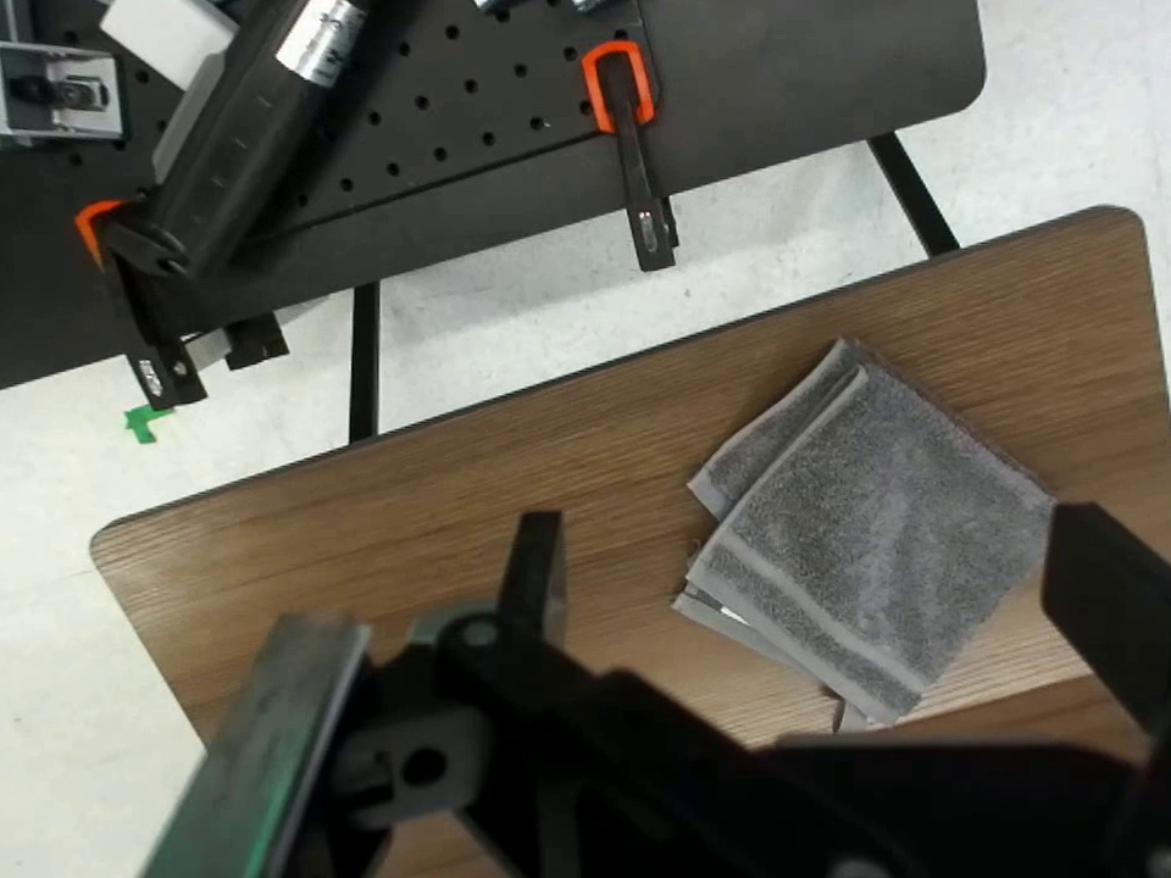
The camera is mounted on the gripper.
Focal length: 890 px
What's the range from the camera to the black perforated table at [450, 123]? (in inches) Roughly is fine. About 18 inches.
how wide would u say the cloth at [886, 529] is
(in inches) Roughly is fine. About 8 inches.
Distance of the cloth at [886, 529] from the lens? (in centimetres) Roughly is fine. About 53 centimetres.
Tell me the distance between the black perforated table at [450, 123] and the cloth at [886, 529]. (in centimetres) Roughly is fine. About 33 centimetres.
